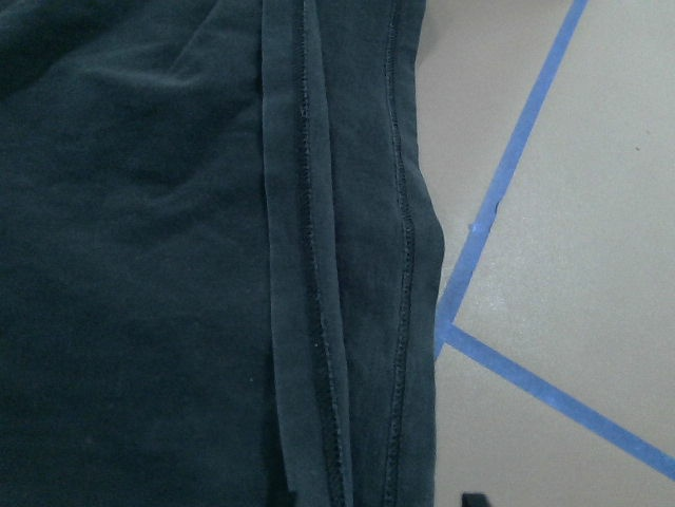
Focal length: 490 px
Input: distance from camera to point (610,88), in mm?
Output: ~335 millimeters
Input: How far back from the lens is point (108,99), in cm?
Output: ~22.5 centimeters
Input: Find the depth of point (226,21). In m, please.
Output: ~0.258 meters
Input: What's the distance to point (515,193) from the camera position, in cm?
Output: ~27.4 centimeters
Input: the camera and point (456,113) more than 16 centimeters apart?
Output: yes
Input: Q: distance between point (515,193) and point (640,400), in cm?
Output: ~12.1 centimeters
